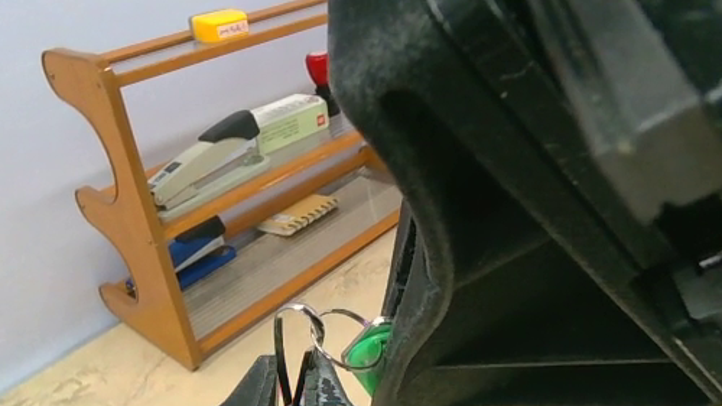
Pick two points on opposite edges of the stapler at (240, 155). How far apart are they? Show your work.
Physical span ≈ 6.3 cm
Edge pixels: (222, 120), (251, 176)
Apparent span = √((251 − 222)² + (176 − 120)²) = 63 px
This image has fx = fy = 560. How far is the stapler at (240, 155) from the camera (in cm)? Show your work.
Distance = focal length × physical span ÷ apparent span = 560 × 6.3 ÷ 63 = 56.0 cm
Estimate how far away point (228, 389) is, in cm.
54.6
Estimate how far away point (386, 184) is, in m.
0.867
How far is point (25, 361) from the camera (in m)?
0.626
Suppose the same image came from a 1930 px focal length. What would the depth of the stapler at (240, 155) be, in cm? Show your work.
Distance = focal length × physical span ÷ apparent span = 1930 × 6.3 ÷ 63 = 193.0 cm
